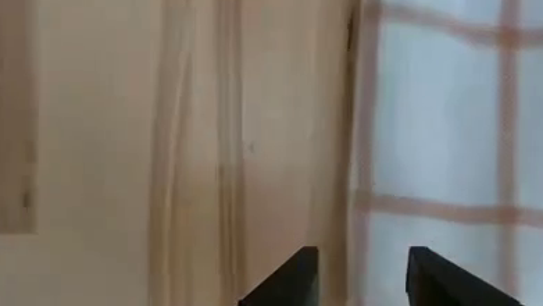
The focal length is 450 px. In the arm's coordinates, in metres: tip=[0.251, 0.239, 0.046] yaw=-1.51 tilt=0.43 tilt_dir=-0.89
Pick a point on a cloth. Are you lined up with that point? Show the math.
Cloth: pixel (517, 32)
Going straight down, the gripper lands at: (301, 227)
Offset right in the image: about 0.089 m
Offset up in the image: about 0.074 m
Image right, in the arm's axes = (cos(yaw), sin(yaw)) = (cos(-1.51), sin(-1.51)) = (0.061, -0.998)
Image up, in the arm's axes = (-sin(yaw), cos(yaw)) = (0.998, 0.061)
Move = offset right * image right + offset up * image up = 0.089 * (0.061, -0.998) + 0.074 * (0.998, 0.061) = (0.079, -0.084) m
Goal = tip + move = (0.251, 0.239) + (0.079, -0.084) = (0.330, 0.155) m
Distance to move = sqrt(0.079^2 + (-0.084)^2) = 0.115 m
Lined up (within 0.02 m)? 0.115 >= 0.02, so no
